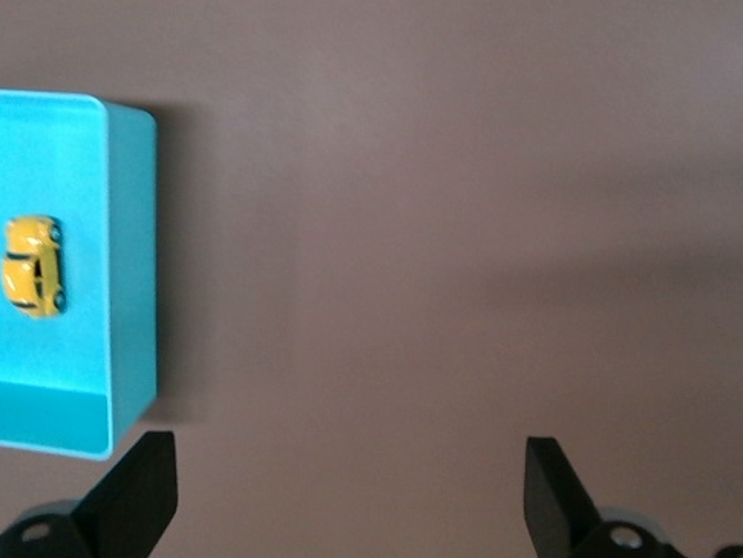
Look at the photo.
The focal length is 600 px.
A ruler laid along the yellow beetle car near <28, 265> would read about 0.104 metres.
